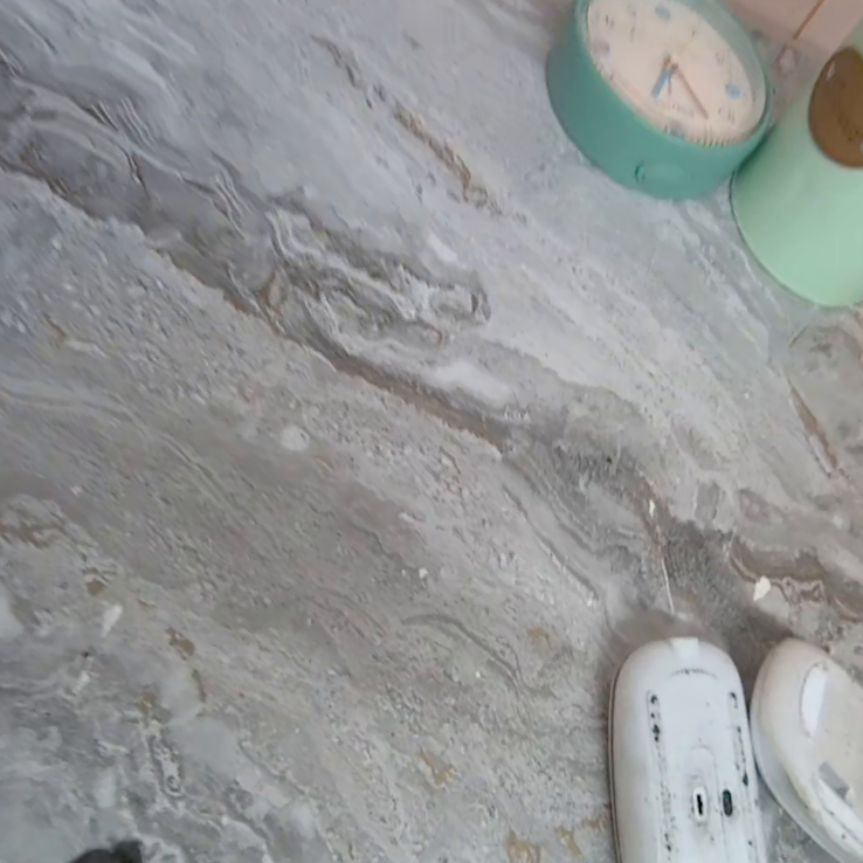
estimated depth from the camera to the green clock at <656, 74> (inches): 16
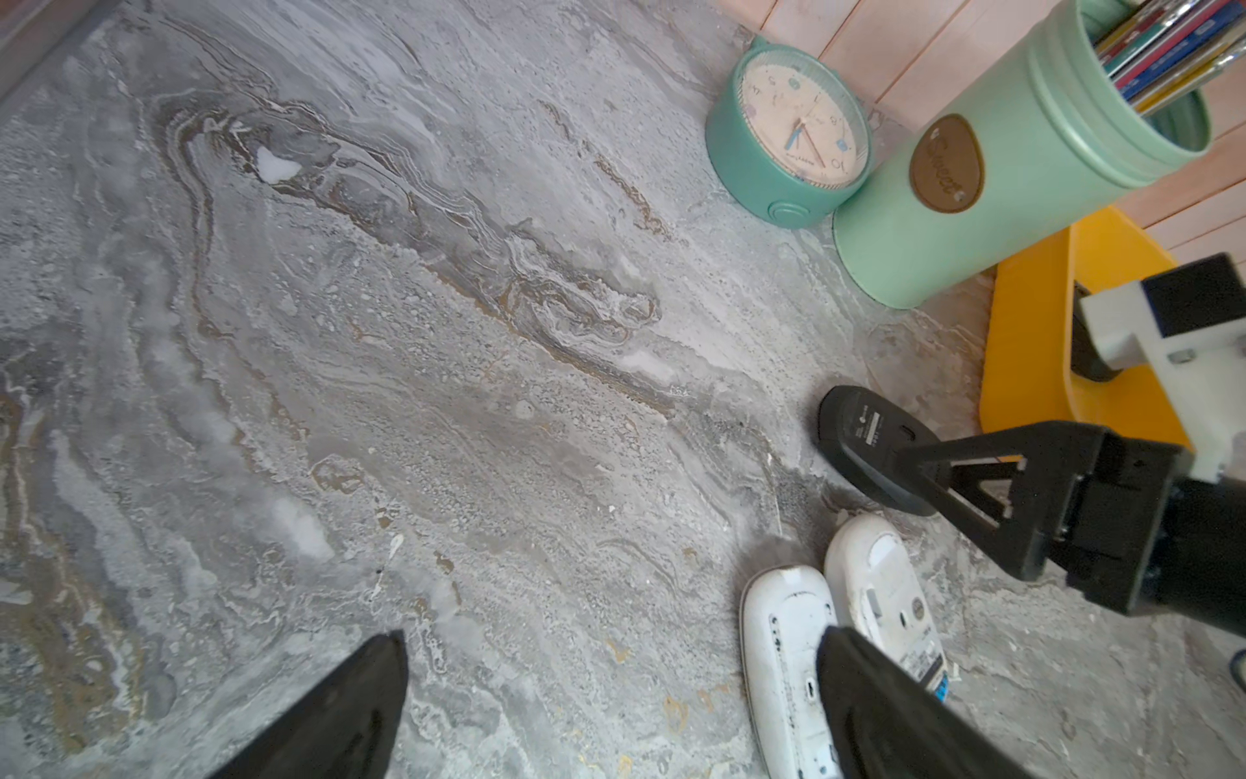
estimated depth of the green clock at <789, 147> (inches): 12
